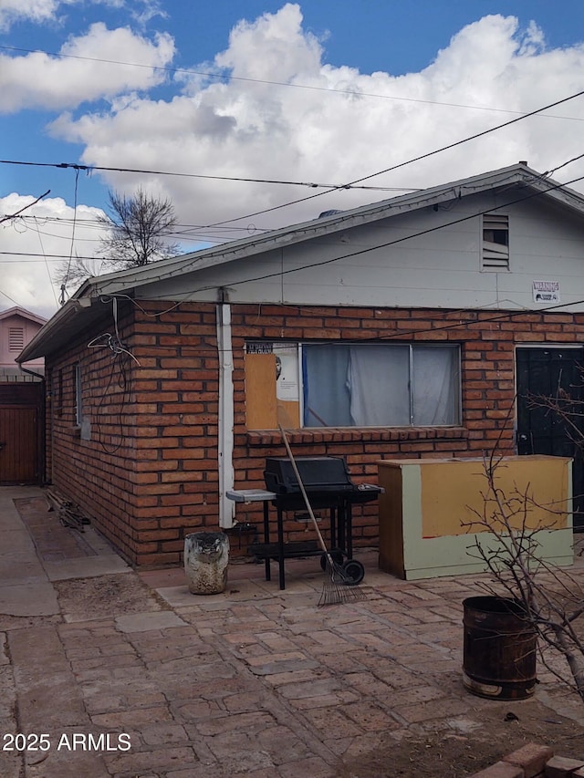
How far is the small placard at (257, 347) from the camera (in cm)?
889.5
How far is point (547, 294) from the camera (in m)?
9.871
